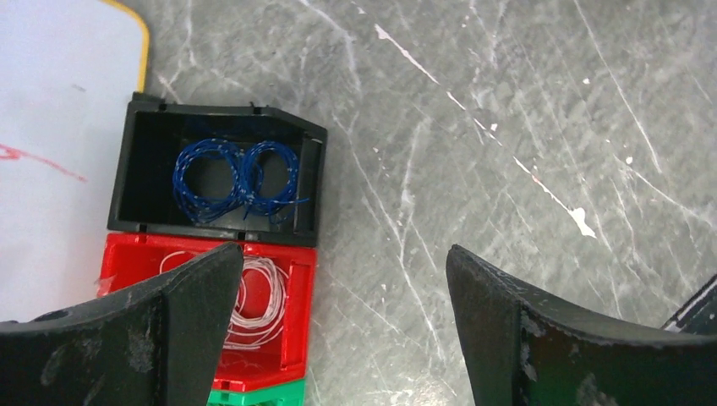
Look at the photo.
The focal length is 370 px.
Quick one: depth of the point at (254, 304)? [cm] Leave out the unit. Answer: 37.7
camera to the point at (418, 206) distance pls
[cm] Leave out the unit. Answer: 38.5
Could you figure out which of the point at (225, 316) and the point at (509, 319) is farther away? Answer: point at (225, 316)
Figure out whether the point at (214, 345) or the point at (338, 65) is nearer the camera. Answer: point at (214, 345)
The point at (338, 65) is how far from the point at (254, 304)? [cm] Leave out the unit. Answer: 27.6
